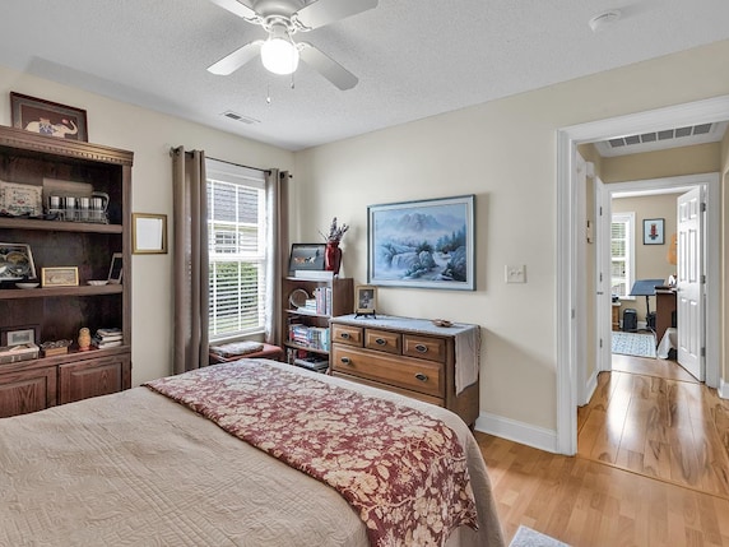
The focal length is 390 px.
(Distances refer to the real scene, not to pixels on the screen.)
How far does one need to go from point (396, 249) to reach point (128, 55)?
2353 mm

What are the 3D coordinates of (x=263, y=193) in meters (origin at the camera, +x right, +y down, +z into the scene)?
(-1.06, -0.84, 4.05)

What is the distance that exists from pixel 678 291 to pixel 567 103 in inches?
145

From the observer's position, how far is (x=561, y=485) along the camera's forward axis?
7.69ft

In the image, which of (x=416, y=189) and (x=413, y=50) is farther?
(x=416, y=189)

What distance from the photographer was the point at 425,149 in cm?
336

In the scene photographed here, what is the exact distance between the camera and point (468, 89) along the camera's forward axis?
9.15ft

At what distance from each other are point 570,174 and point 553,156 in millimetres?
171

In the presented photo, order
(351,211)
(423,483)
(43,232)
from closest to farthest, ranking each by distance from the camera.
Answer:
(423,483), (43,232), (351,211)

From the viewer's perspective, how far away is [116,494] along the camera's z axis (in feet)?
3.60

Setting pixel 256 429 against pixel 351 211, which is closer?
pixel 256 429

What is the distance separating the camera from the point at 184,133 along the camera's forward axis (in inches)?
131

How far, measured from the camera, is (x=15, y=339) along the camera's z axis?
2.46 m

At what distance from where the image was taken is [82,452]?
1346 mm

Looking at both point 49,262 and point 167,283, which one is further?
point 167,283

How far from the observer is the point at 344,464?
1209mm

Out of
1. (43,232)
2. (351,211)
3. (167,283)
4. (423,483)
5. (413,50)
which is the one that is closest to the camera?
(423,483)

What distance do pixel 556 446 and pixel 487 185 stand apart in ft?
6.53

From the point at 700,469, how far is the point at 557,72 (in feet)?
8.93

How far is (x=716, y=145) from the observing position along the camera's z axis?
3890mm

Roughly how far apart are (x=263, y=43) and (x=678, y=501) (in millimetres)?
3236

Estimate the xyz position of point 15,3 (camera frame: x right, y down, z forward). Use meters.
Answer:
(-1.65, -1.28, 1.83)

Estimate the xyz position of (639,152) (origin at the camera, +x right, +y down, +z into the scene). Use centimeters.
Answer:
(302, -133, 422)
